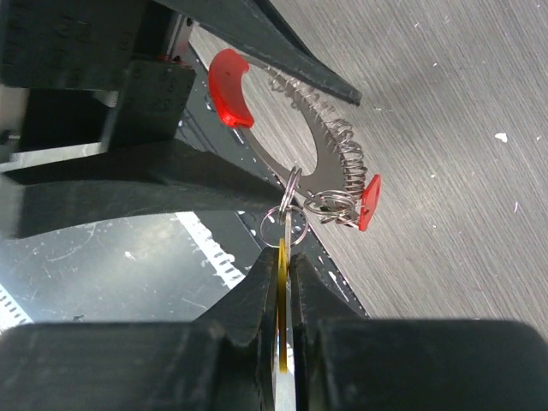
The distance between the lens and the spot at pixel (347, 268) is 38.6cm.
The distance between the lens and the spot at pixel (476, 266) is 34.5cm.
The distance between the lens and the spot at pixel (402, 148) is 32.8cm.
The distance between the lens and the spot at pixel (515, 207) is 31.6cm.
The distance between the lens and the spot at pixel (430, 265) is 35.9cm.
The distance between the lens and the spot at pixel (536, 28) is 26.8cm.
